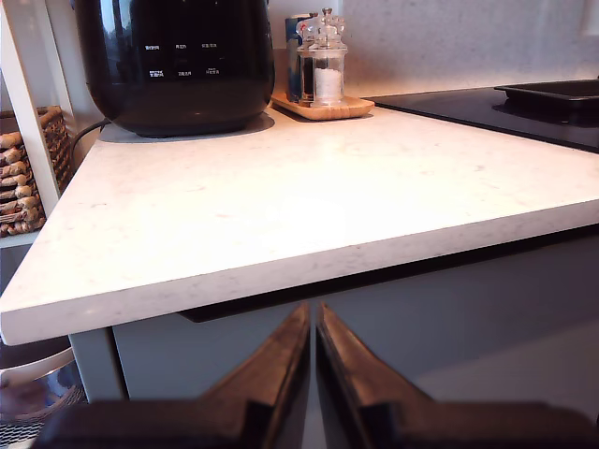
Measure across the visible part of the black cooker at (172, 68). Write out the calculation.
Real size ≈ 23.2 cm
Endpoints: (84, 68), (274, 68)
Size in the image = 274 − 84 = 190 px
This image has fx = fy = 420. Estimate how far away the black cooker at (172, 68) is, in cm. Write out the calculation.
Depth = focal length × real size / size in the image = 420 × 23.2 / 190 = 51.3 cm
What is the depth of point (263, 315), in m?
0.232
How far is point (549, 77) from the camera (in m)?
1.093
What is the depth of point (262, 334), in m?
0.239
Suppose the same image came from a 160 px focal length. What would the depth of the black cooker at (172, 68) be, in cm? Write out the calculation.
Depth = focal length × real size / size in the image = 160 × 23.2 / 190 = 19.5 cm
